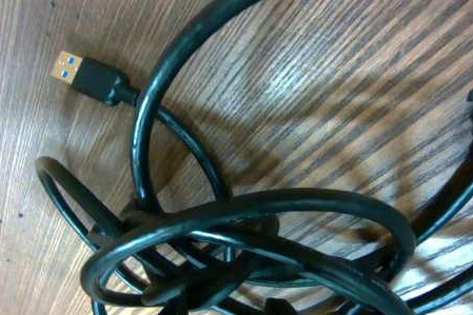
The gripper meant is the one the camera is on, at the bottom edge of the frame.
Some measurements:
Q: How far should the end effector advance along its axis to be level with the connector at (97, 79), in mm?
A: 72 millimetres.
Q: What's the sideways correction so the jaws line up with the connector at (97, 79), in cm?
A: 5.4 centimetres left.
